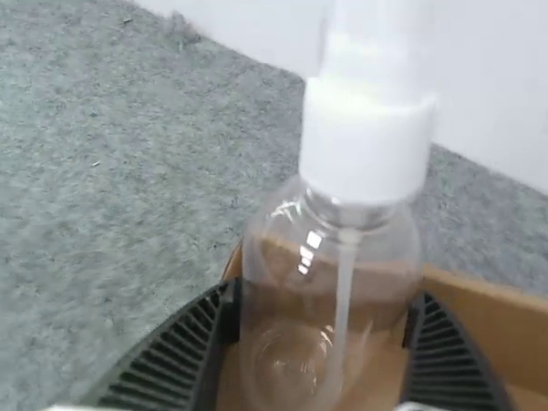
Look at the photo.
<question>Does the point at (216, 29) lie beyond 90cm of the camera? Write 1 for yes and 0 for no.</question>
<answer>0</answer>
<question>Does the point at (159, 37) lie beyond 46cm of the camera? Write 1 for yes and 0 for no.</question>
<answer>0</answer>
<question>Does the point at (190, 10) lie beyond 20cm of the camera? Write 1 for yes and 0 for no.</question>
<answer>1</answer>
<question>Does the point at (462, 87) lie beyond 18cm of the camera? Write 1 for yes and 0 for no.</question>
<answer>1</answer>
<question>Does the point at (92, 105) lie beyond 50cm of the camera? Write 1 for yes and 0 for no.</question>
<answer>0</answer>
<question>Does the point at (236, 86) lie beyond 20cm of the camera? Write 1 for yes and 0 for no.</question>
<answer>1</answer>
